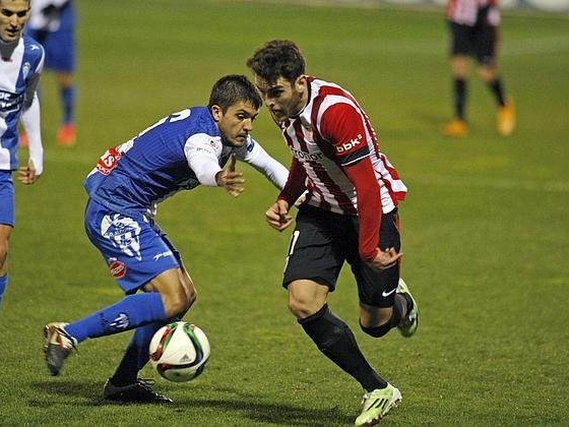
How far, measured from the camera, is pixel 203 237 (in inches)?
893

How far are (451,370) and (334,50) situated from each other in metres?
40.0

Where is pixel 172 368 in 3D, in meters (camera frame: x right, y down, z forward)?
(-0.56, 0.77, 11.90)

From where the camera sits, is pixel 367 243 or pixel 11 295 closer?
pixel 367 243

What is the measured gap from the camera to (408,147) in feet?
108

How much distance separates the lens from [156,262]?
12342 millimetres

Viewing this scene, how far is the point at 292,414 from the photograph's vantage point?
1263 centimetres

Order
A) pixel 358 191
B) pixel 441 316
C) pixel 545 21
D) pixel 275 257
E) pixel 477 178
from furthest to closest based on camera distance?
pixel 545 21 > pixel 477 178 > pixel 275 257 > pixel 441 316 > pixel 358 191

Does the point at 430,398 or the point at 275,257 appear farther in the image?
the point at 275,257

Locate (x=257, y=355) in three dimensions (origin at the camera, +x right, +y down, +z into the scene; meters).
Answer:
(-0.17, 0.90, 15.24)

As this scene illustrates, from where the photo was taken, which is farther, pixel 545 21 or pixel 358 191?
pixel 545 21

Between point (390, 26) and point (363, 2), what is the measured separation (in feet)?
42.3

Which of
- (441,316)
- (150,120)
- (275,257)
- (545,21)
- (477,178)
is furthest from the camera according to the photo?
(545,21)

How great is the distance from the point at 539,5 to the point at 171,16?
13986mm

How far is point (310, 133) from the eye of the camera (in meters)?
12.3

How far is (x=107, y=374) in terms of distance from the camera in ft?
46.5

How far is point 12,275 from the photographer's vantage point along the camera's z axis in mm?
19212

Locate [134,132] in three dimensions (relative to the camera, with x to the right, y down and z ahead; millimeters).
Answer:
(-2078, -1120, 33244)

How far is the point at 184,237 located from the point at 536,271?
3.84 m

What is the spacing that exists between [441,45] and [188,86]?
1794cm

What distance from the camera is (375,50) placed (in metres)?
55.6

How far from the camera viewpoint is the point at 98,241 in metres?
12.6

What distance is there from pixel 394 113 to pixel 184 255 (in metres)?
17.7
